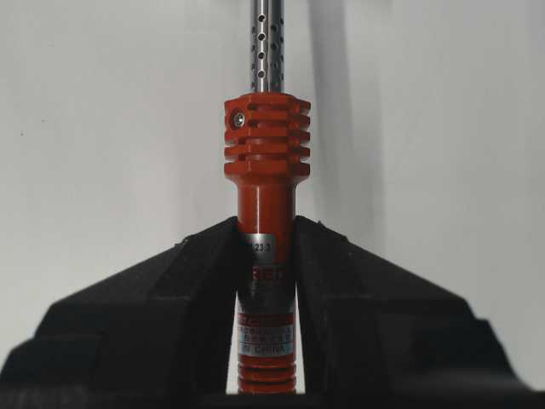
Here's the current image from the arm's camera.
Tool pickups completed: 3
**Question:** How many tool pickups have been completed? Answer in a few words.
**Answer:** 3 tool pickups

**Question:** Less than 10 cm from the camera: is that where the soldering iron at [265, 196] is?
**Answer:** no

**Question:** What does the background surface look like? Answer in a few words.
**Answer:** A plain, pale grey surface

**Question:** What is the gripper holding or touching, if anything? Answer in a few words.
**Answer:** A red tool with a perforated metal shaft

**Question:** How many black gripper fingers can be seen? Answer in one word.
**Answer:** Two

